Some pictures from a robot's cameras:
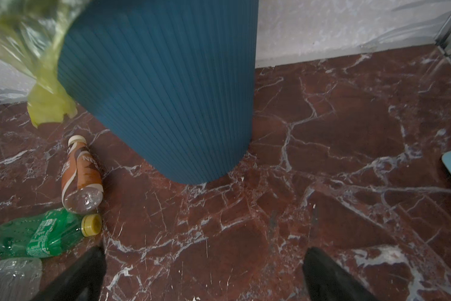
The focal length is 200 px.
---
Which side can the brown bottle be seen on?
left
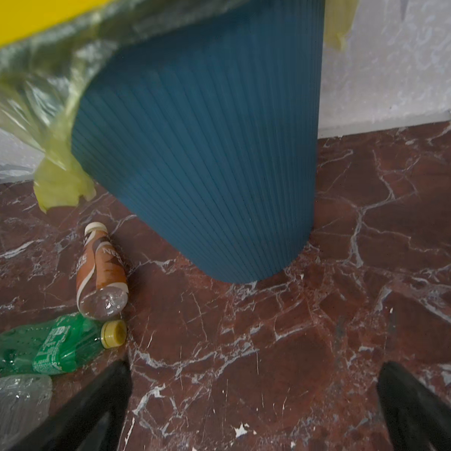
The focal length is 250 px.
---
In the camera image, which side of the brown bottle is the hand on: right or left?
right
